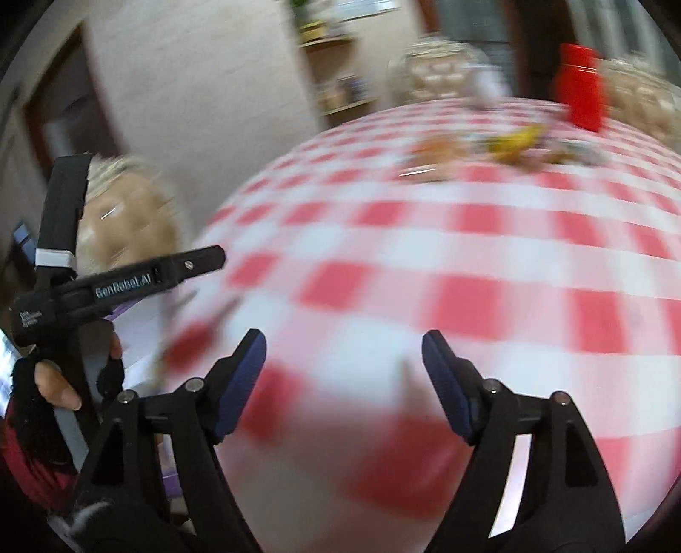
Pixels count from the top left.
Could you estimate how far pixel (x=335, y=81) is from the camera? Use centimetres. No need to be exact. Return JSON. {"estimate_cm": 111}
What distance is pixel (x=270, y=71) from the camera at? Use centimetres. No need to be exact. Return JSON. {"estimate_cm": 88}
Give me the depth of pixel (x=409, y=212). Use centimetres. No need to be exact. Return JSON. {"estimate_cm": 29}
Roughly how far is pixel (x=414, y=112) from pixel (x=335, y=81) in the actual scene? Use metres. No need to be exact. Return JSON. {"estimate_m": 0.64}
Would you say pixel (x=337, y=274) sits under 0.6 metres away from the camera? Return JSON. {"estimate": true}
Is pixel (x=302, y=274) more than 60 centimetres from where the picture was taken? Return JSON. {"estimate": false}
